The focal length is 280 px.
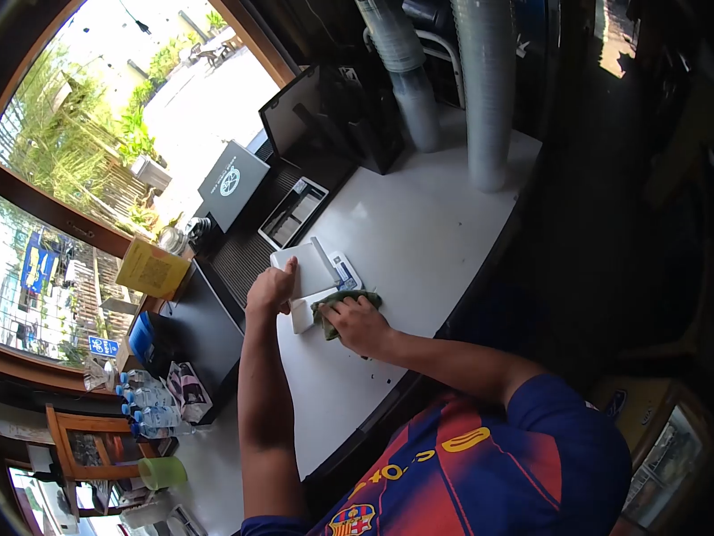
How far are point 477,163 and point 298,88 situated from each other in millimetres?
472

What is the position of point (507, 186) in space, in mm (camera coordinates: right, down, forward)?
(359, -190, 562)

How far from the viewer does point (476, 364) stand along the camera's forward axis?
379mm

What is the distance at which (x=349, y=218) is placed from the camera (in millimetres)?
690

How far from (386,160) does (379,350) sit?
0.47 meters

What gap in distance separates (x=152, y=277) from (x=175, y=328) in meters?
0.17

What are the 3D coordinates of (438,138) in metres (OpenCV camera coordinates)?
(0.218, -0.339, 0.644)

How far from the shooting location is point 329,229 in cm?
69.8

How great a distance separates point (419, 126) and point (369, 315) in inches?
17.92

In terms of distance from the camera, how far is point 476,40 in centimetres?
25.3

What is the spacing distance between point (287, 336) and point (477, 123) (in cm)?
63.0

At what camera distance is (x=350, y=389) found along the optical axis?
0.55 meters

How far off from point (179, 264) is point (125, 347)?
32.8 cm

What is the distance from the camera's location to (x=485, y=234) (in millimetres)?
559

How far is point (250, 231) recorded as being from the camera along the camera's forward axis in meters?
0.77

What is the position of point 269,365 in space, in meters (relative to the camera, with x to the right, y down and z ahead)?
(-0.131, 0.149, 0.385)

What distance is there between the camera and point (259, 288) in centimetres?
45.8

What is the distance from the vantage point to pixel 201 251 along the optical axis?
2.615ft
